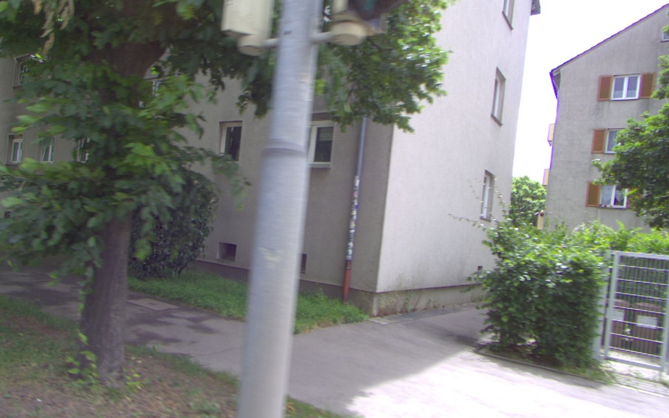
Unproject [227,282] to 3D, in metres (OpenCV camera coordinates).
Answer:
(-2.05, 1.35, 8.77)

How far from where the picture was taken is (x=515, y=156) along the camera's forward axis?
53.9 feet

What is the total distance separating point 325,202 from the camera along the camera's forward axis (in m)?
9.08

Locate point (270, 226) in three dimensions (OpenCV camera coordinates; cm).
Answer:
(-29, 8, 210)

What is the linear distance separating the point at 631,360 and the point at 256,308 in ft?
21.8

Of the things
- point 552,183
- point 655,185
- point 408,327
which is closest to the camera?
point 408,327

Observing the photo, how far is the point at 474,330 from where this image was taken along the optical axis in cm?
901

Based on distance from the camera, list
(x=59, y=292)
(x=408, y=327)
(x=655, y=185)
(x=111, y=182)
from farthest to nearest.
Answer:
1. (x=655, y=185)
2. (x=408, y=327)
3. (x=59, y=292)
4. (x=111, y=182)

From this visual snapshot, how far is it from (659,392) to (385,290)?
401cm

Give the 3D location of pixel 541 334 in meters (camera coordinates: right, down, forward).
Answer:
(3.04, 1.80, 7.22)

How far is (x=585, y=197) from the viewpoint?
27019 mm

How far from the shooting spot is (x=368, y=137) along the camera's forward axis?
28.6 feet

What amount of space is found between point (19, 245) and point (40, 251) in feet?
0.65

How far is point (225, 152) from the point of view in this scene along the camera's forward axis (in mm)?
10964

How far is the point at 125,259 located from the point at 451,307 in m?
9.97

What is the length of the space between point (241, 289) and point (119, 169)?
573 centimetres

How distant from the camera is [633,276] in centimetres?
1047

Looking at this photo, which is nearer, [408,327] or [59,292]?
[59,292]

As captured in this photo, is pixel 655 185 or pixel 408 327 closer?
pixel 408 327

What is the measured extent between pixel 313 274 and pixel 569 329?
4286 mm

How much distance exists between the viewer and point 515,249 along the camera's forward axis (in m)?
7.91

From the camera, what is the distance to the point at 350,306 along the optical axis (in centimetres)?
831
